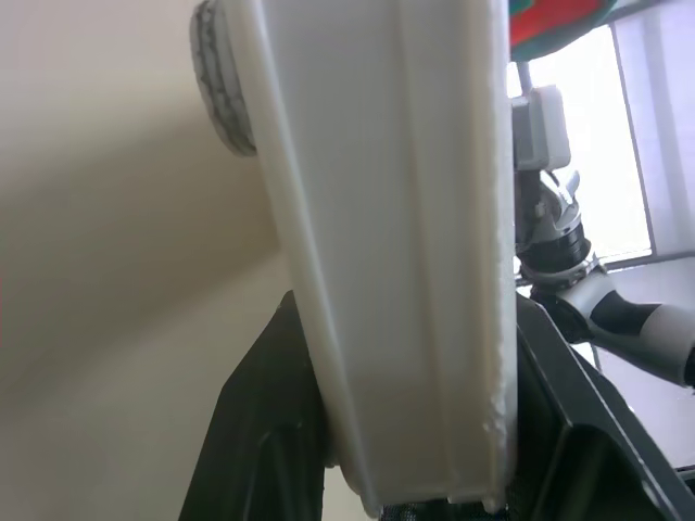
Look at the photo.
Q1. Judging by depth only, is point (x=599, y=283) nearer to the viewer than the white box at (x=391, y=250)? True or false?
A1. False.

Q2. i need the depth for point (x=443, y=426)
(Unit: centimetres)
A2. 6.1 cm.

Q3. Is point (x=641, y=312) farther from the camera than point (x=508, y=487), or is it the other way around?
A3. Point (x=641, y=312).

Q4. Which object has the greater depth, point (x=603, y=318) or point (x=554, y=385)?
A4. Point (x=603, y=318).

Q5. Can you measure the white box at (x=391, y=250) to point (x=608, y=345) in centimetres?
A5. 38.9 cm.

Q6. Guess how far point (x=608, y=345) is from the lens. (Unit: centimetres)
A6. 36.8 cm.

